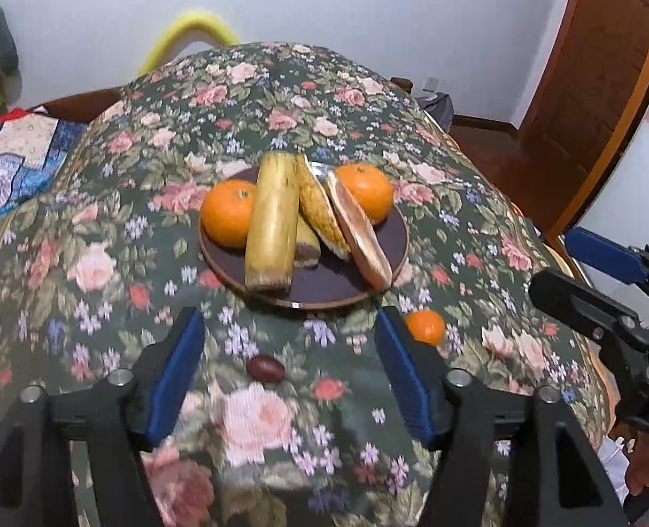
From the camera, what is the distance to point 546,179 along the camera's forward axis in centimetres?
169.7

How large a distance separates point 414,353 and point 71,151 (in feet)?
2.046

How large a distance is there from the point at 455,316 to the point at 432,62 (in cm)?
172.4

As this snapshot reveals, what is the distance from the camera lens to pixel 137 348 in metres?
0.200

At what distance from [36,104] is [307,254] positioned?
166.6 centimetres

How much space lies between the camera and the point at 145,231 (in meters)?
0.262

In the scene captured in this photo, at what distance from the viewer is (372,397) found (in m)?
0.215

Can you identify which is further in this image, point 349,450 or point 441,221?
point 441,221

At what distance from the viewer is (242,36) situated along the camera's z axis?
1.133 meters

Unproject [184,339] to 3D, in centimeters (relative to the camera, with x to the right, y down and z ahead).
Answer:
(-4.3, 2.5, 9.4)

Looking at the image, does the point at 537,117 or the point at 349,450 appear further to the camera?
the point at 537,117

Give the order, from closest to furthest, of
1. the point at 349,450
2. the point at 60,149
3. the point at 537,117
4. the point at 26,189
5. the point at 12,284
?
the point at 349,450 < the point at 12,284 < the point at 26,189 < the point at 60,149 < the point at 537,117

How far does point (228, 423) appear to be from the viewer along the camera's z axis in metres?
0.187

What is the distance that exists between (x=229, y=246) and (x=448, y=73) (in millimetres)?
1859

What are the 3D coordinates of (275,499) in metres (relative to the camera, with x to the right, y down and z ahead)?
(-0.024, 0.141, 0.157)

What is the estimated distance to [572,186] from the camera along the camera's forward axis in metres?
1.518

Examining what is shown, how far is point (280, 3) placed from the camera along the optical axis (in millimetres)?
1056

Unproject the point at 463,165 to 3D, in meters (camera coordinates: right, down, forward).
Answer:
(0.226, -0.150, 0.478)

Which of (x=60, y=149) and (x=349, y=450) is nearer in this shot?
(x=349, y=450)

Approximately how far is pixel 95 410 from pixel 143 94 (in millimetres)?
618

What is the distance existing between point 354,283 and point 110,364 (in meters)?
0.197

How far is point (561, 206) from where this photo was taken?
60.74 inches

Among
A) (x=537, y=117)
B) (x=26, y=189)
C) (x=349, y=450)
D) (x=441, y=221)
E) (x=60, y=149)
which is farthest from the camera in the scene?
(x=537, y=117)
